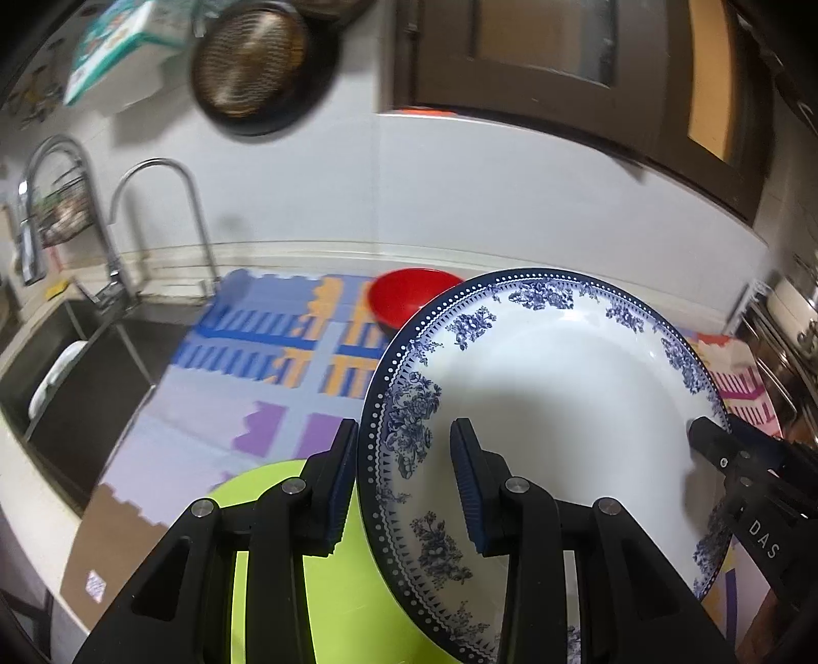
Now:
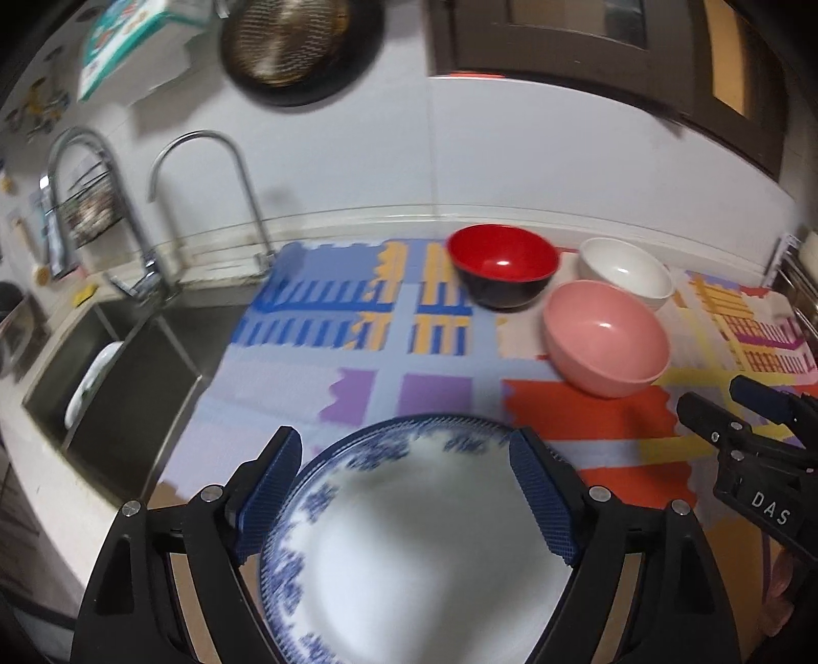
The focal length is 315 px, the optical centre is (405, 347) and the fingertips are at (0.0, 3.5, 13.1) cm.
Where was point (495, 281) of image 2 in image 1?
[399, 330]
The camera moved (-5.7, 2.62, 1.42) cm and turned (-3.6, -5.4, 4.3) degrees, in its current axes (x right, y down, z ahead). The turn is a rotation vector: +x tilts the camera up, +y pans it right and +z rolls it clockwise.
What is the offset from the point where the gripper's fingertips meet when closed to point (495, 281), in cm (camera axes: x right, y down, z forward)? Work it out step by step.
Match in image 1: (399, 330)
Lens distortion: small
Corrected for the turn = (399, 330) rotated by (3.6, 5.4, -4.3) degrees = (427, 309)
Shift in x = 427 - 495 = -68 px
Pixels from centre = 427 - 405 = 22 px
Depth = (focal length · move right - pixels from centre · move ahead) / shift = (315 · (-5.7) - 22 · 1.42) / (-68) = (-1795.5 - 31.24) / (-68) = -1826.74 / (-68) = 26.9 cm
Right of the camera ≈ 8.0 cm
Down from the camera ≈ -5.9 cm
From the fingertips = (right, down, depth) - fingertips = (8.0, -5.9, 26.9) - (0.0, 3.5, 13.1) = (8.0, -9.4, 13.8) cm
Between the fingers? no
